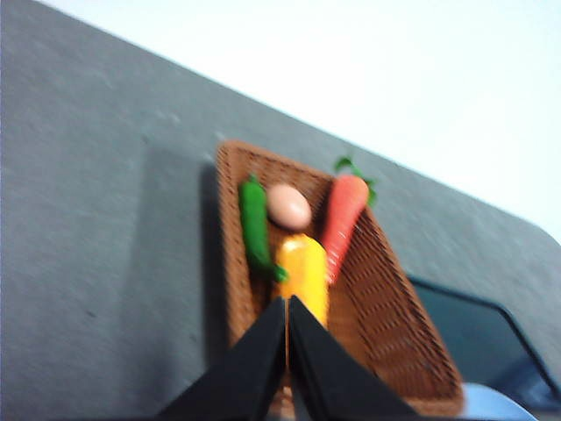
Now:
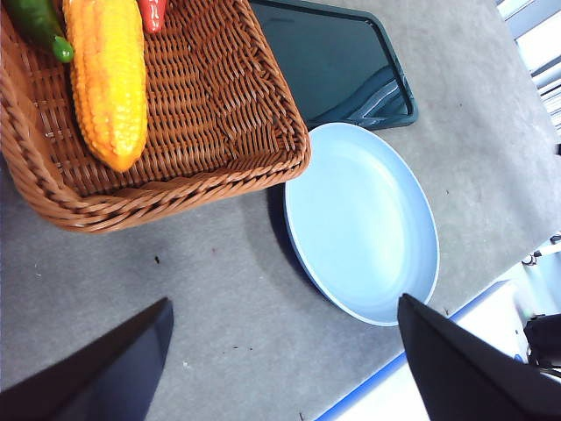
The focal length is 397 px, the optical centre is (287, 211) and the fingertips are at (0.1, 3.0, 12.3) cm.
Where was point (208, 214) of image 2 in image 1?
out of view
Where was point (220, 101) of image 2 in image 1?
[373, 344]
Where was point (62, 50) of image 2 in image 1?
[282, 275]
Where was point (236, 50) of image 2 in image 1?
[393, 306]
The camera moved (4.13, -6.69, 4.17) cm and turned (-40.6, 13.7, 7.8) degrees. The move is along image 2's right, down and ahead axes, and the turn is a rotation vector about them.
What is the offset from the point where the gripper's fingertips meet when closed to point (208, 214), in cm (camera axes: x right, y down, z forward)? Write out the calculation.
In image 1: out of view, so can't triangulate
Depth by eye: about 31.1 cm
Right of the camera = (x - centre x) * depth / focal length = (208 - 287) * 31.1 / 397 = -6.2 cm
Down from the camera = (y - centre y) * depth / focal length = (214 - 211) * 31.1 / 397 = 0.2 cm
Offset = (right, down, depth) - fingertips = (-6.2, 0.2, 31.1) - (0.1, 3.0, 12.3) = (-6.3, -2.8, 18.8) cm
Between the fingers? no
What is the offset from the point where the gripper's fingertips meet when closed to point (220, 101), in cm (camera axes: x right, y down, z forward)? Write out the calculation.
In image 1: (373, 344)
Lens distortion: small
Corrected for the turn = (373, 344) rotated by (40.6, -13.7, -7.8) degrees = (271, 43)
Disparity in y = 43 - 101 = -58 px
Pixels from centre = 43 - 211 = -168 px
Depth = (focal length * move down - pixels from centre * move ahead) / disparity = (397 * (-6.69) - (-168) * 4.17) / (-58) = (-2655.93 - (-700.56)) / (-58) = -1955.37 / (-58) = 33.7 cm
Right of the camera = (x - centre x) * depth / focal length = (220 - 287) * 33.7 / 397 = -5.7 cm
Down from the camera = (y - centre y) * depth / focal length = (101 - 211) * 33.7 / 397 = -9.3 cm
Offset = (right, down, depth) - fingertips = (-5.7, -9.3, 33.7) - (0.1, 3.0, 12.3) = (-5.8, -12.3, 21.4) cm
Between the fingers? no
